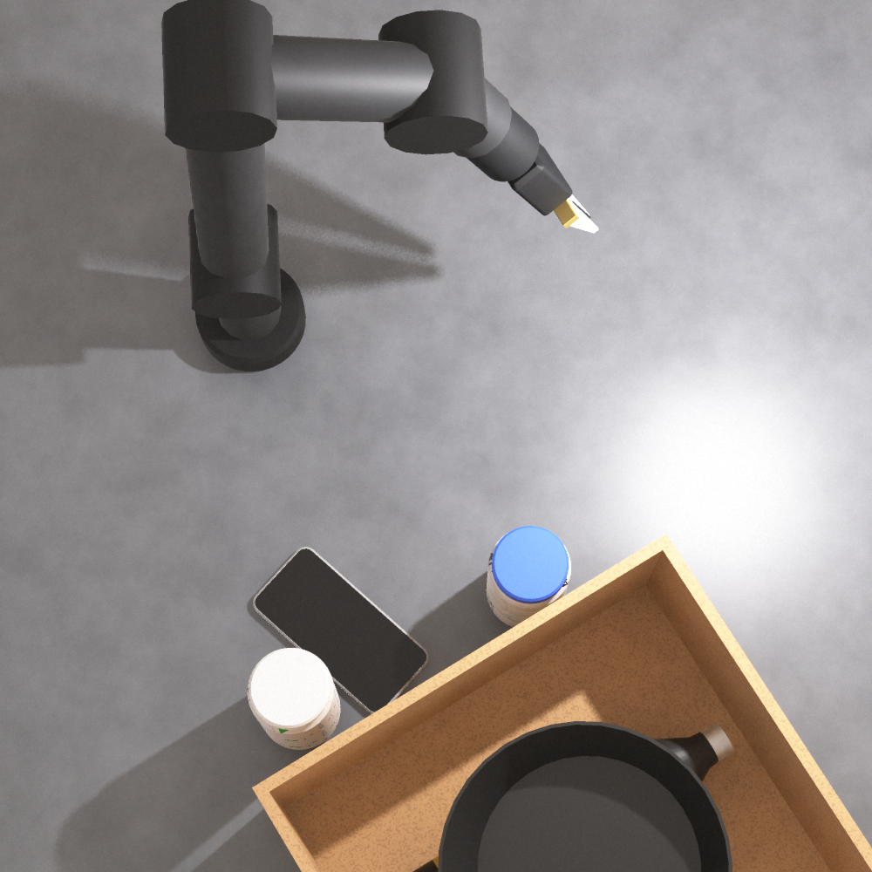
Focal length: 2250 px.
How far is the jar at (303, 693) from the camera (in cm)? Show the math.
Physical size ~ 7.0 cm
Edges: (256, 718), (332, 679)
Apparent size = sqrt((332 - 256)**2 + (718 - 679)**2) = 85 px
Distance from the camera = focal length * physical size / apparent size = 2250 * 7.0 / 85 = 185.3 cm
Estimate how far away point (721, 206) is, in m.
2.121
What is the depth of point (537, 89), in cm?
215.0
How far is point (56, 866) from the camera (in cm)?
197.7
